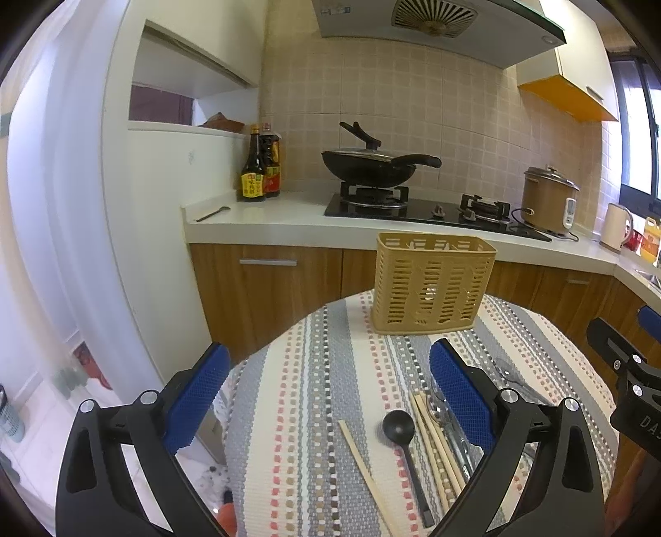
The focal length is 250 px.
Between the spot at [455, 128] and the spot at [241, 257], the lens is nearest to the spot at [241, 257].
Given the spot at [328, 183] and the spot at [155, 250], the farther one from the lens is the spot at [328, 183].
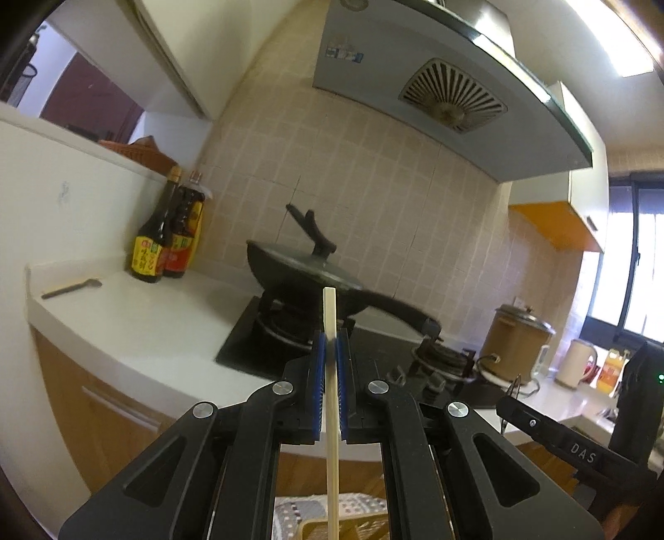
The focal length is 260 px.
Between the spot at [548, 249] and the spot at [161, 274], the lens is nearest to the spot at [161, 274].
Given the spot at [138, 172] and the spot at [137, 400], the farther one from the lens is the spot at [138, 172].
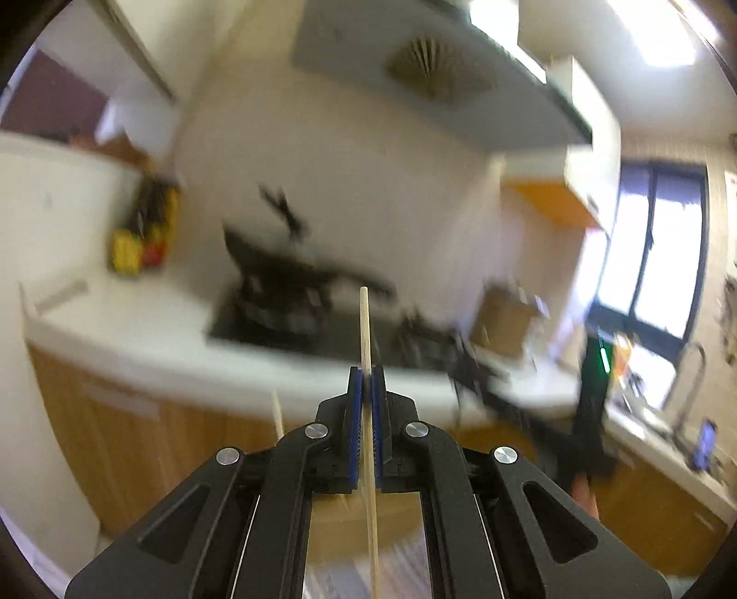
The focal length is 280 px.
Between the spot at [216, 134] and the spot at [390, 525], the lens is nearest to the spot at [390, 525].
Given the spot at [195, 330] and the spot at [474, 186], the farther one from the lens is the spot at [474, 186].
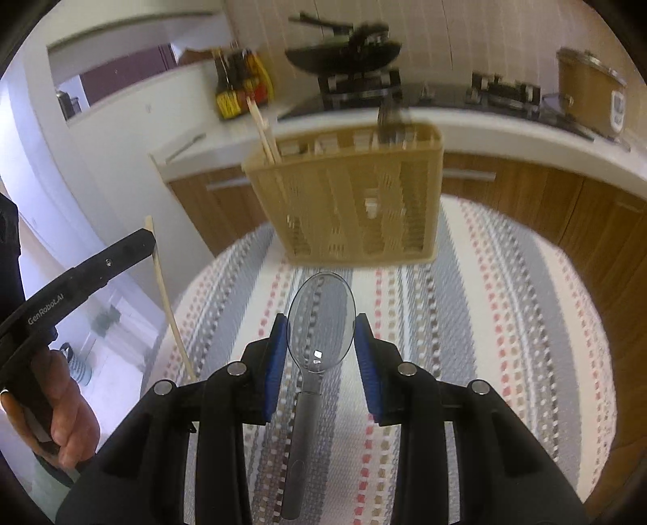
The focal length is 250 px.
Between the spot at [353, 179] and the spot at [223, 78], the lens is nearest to the spot at [353, 179].
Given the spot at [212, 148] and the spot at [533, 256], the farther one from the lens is the spot at [212, 148].
